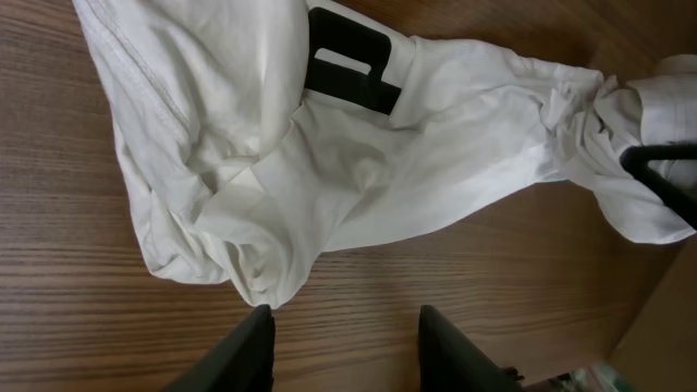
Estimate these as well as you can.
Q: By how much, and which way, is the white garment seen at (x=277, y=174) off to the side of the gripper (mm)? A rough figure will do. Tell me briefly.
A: For the white garment seen at (x=277, y=174): 45 mm left.
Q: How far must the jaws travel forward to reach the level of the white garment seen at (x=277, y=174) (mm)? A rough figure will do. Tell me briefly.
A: 136 mm along the approach axis.
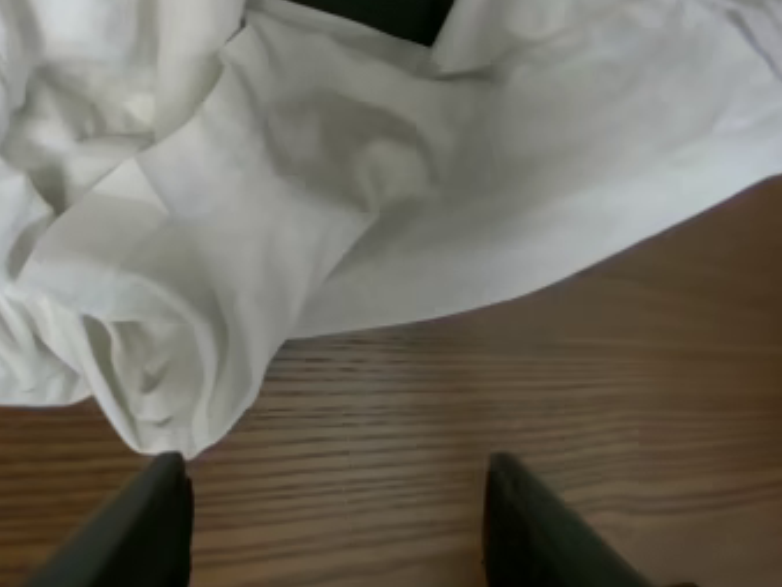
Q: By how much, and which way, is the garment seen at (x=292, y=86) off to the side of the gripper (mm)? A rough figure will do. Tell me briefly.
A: For the garment: 16 mm left.
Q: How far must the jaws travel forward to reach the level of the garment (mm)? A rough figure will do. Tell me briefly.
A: 165 mm along the approach axis.
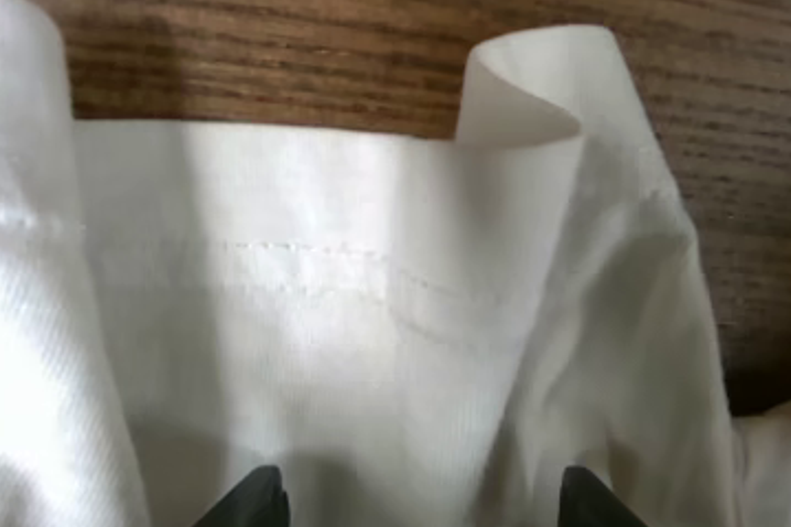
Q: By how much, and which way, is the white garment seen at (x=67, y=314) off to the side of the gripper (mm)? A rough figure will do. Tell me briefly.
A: For the white garment: 43 mm left.
